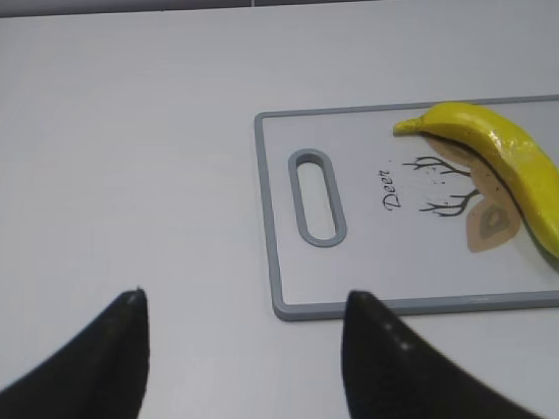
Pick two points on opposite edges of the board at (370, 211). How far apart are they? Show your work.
Physical size ≈ 21.2 cm
Opposite edges: (264, 217), (515, 203)
Size in pixels = √((515 − 264)² + (217 − 203)²) = 251 px
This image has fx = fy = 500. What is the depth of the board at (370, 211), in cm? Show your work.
Depth = focal length × physical size ÷ size in pixels = 500 × 21.2 ÷ 251 = 42.2 cm
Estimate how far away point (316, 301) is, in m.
0.378
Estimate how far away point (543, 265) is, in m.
0.386
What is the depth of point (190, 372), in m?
0.351
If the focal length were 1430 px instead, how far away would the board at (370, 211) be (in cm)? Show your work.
Depth = focal length × physical size ÷ size in pixels = 1430 × 21.2 ÷ 251 = 120.8 cm
